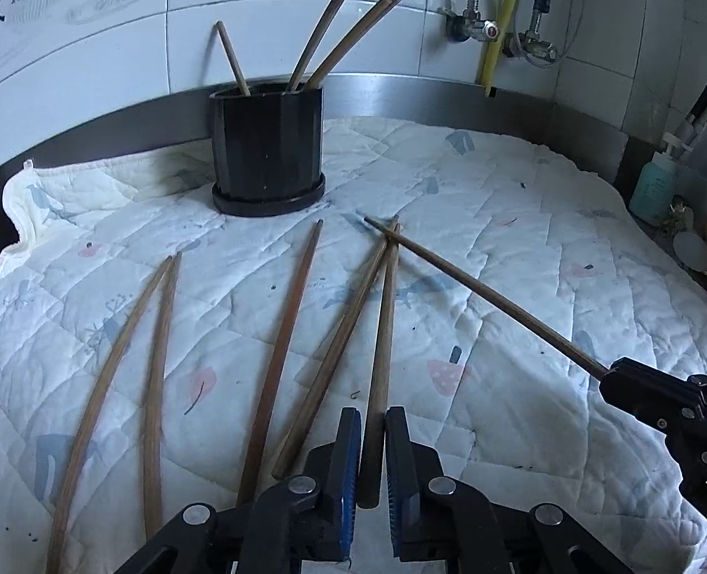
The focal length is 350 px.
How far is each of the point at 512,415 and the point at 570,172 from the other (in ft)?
1.52

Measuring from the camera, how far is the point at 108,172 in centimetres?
30.4

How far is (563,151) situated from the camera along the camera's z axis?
546mm

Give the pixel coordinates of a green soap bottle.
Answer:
[652, 188]

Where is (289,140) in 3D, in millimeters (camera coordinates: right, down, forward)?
(-54, -123, 271)

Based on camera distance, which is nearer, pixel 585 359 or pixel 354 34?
pixel 585 359

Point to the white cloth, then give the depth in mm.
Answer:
(517,249), 275 mm

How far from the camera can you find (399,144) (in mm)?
424

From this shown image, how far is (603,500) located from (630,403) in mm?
49

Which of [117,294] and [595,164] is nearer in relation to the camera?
[117,294]

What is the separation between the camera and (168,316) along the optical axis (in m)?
0.20

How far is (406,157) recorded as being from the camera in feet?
1.39

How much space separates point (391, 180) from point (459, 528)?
0.36m

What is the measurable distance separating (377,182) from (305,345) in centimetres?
23.8

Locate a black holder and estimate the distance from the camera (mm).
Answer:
(267, 154), 271 mm

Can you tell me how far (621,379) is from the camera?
4.77 inches

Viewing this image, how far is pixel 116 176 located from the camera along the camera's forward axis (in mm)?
312

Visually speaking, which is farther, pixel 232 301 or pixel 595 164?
pixel 595 164

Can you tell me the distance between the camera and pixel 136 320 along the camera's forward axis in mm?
192

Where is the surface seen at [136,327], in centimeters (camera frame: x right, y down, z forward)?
(-13.8, 2.1, 18.9)
